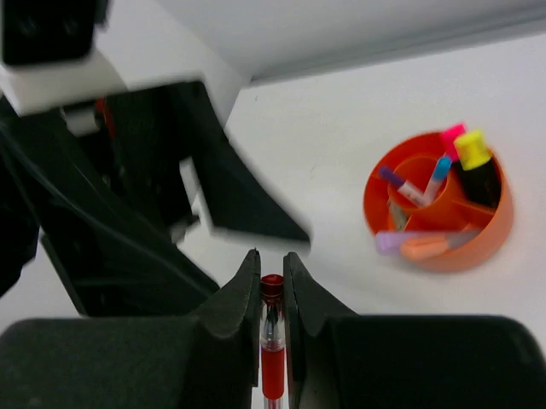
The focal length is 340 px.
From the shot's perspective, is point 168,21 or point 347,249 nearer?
point 347,249

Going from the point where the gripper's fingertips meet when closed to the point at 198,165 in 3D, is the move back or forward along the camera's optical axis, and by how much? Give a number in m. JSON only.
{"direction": "forward", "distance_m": 0.055}

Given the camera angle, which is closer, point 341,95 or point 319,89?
point 341,95

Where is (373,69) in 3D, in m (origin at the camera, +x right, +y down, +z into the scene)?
(0.172, -0.256, 0.613)

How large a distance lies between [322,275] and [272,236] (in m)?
0.344

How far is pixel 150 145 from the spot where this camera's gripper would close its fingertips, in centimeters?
9.8

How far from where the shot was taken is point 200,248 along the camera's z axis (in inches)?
29.77

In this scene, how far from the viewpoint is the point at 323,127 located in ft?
2.095

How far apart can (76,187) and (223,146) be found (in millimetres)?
84

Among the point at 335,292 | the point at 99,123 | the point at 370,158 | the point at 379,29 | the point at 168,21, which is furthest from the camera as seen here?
the point at 168,21

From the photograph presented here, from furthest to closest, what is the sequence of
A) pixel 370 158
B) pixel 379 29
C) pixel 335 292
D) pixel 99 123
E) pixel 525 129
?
pixel 379 29
pixel 370 158
pixel 335 292
pixel 525 129
pixel 99 123

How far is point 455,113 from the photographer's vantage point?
0.474 meters

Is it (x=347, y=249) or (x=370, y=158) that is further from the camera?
(x=370, y=158)

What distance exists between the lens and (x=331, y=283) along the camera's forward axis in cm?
50.6

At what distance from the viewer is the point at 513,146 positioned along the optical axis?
1.339 ft

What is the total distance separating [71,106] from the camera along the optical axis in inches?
6.33

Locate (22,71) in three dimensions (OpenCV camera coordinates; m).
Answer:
(-0.121, -0.065, 0.157)

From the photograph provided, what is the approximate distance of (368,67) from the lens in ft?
2.042

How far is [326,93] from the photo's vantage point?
67.1 cm

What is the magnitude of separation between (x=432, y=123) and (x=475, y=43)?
14.1 centimetres

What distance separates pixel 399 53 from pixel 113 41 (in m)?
0.624

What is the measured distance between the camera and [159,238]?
0.454ft

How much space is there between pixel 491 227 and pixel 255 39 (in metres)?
0.695

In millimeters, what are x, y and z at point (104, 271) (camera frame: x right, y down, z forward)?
(-82, 30, 157)

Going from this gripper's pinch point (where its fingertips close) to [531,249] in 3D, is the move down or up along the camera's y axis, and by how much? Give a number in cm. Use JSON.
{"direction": "down", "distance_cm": 2.2}

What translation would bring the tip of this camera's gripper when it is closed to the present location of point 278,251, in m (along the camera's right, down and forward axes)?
(0.001, 0.055, 0.449)
